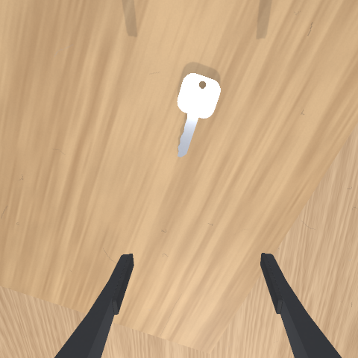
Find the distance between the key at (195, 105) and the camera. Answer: 5.6 in.
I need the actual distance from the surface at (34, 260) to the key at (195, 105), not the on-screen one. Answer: 6.1 in.
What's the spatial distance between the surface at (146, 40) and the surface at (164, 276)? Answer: 5.9 in.
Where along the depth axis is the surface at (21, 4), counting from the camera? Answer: 5.4 in.
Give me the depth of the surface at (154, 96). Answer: 5.7 in.
